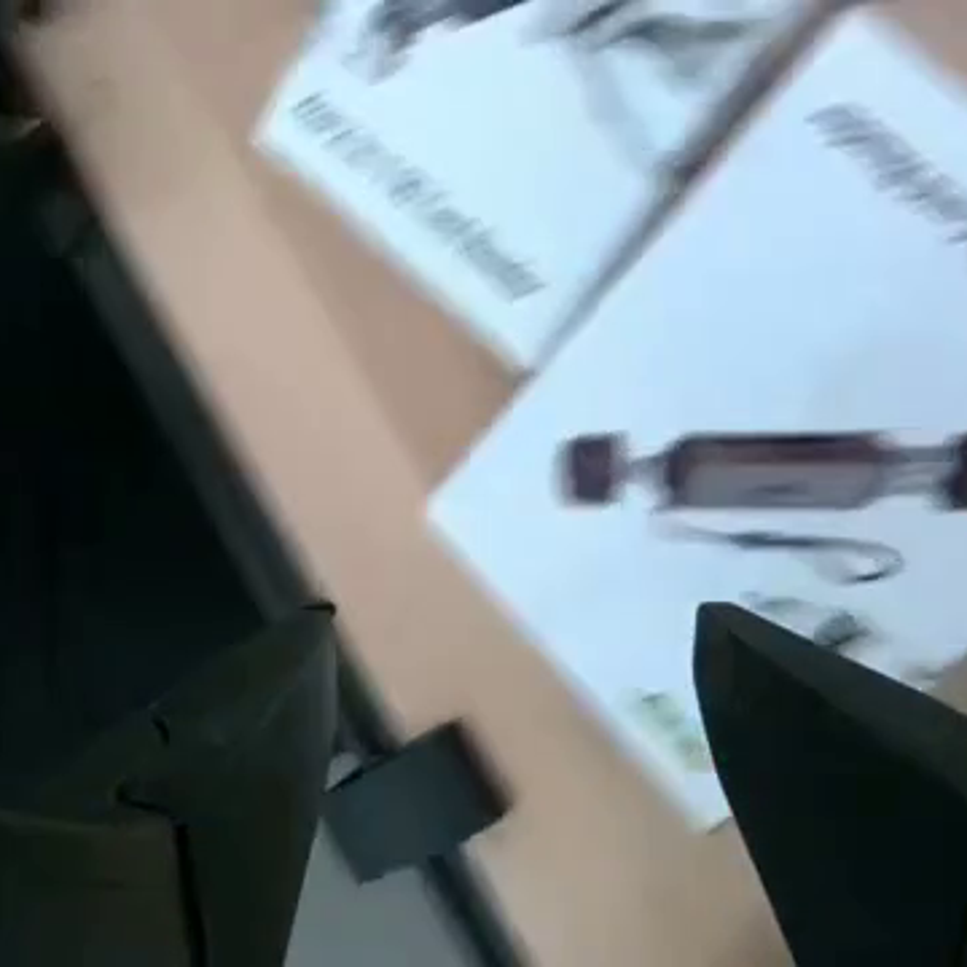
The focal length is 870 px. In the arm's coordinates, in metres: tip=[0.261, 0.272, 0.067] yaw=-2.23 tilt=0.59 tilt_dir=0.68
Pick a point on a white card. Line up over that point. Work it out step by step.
White card: at (944, 374)
Where the gripper would land: (678, 519)
Error right in the image ≈ 0.040 m
Error up in the image ≈ 0.028 m
Image right, in the arm's axes = (cos(yaw), sin(yaw)) = (cos(-2.23), sin(-2.23)) = (-0.612, -0.790)
Image up, in the arm's axes = (-sin(yaw), cos(yaw)) = (0.790, -0.612)
Move = error right · image right + error up · image up = 0.040 · (-0.612, -0.790) + 0.028 · (0.790, -0.612) = (-0.002, -0.049) m
New position = tip + move = (0.261, 0.272) + (-0.002, -0.049) = (0.259, 0.223) m
Distance to move = √((-0.002)² + (-0.049)²) = 0.049 m
Lined up before moving (within 0.02 m)? 0.049 ≥ 0.02, so no
